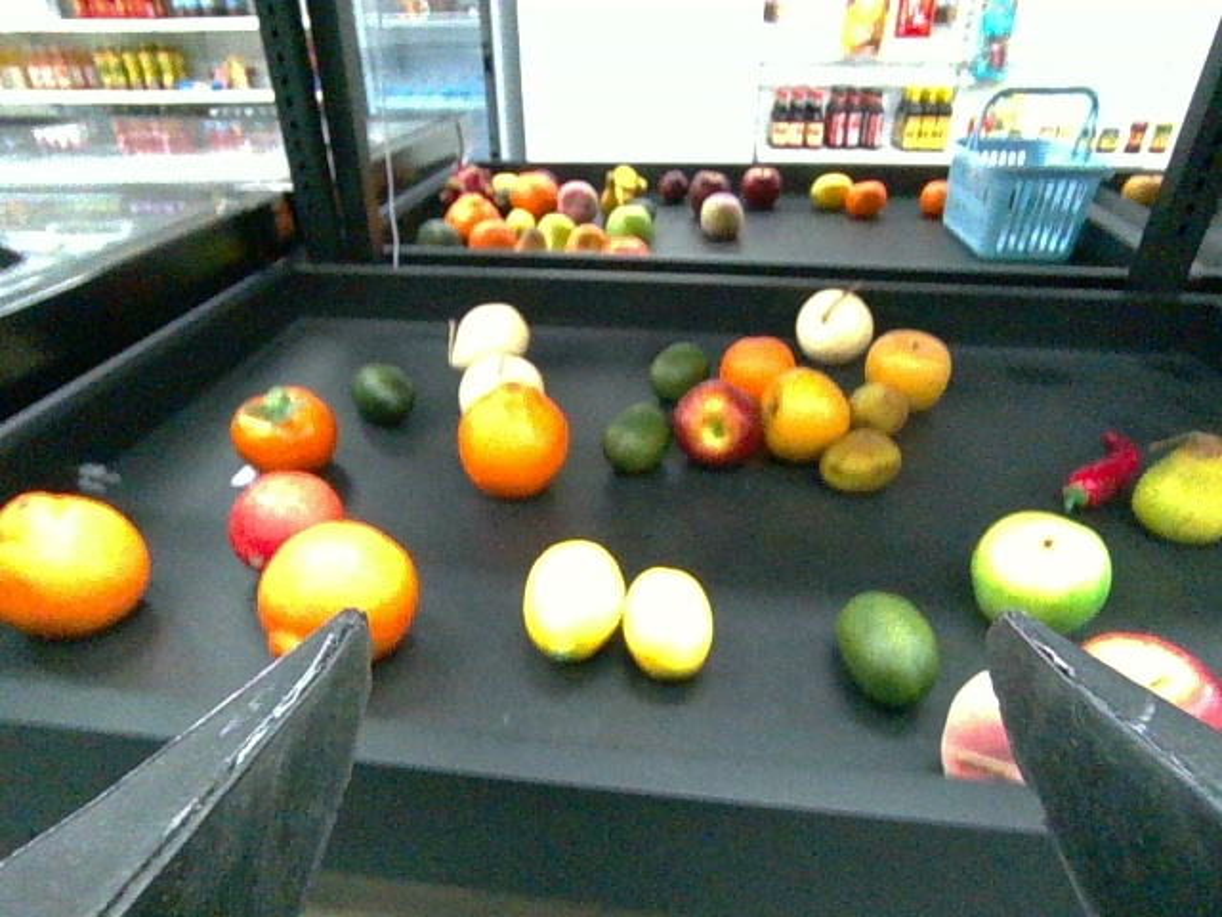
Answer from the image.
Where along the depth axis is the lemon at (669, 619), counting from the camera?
478 mm.
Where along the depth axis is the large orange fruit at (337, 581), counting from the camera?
459 mm.
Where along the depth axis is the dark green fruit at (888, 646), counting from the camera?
458 mm.
